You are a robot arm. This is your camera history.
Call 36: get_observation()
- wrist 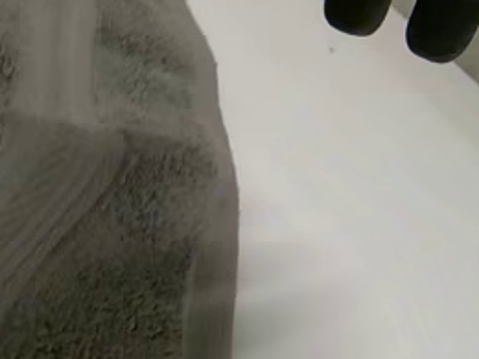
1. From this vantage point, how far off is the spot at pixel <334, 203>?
0.380 metres.
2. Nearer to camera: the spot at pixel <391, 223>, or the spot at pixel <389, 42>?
The spot at pixel <391, 223>.
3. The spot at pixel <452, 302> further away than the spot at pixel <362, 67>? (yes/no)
No.
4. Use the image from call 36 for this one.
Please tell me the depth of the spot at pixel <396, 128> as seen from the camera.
0.497 metres.
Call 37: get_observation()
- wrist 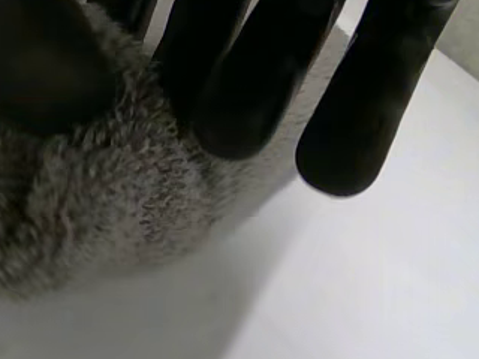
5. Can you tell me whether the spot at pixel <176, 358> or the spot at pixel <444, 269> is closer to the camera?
The spot at pixel <176, 358>.
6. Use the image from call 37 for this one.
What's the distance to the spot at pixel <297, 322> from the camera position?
0.176 metres.
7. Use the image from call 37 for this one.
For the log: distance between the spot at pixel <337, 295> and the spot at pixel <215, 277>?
0.050 metres.
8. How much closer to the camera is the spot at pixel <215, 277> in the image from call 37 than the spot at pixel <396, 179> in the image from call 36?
0.270 metres.
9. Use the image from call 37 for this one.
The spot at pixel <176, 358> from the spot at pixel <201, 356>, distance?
0.008 metres.
